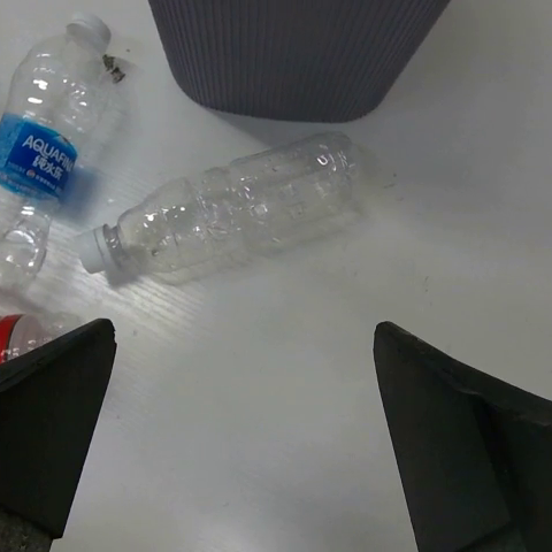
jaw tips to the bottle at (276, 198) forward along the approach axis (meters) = 0.20
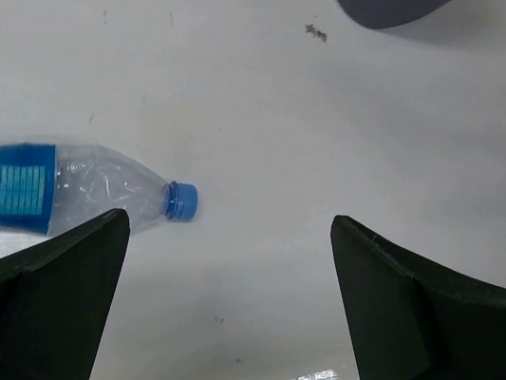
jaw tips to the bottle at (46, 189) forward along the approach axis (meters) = 0.07
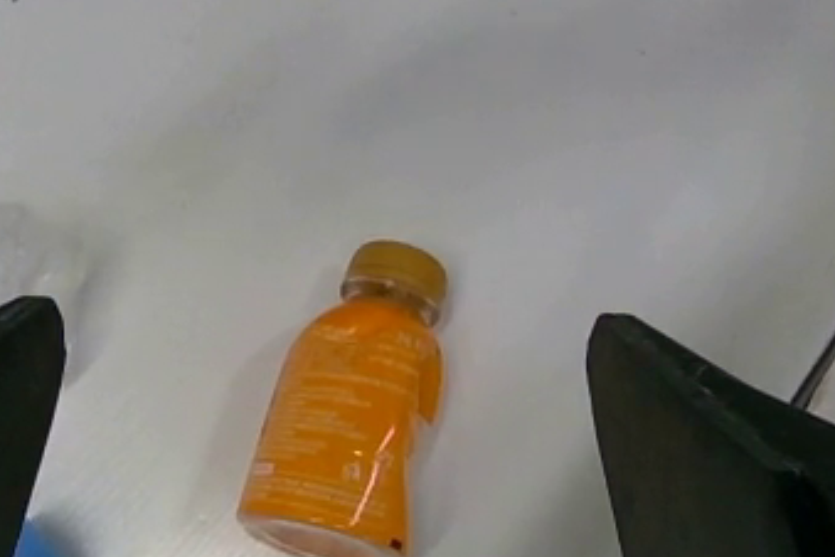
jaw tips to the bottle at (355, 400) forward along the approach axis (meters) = 0.08
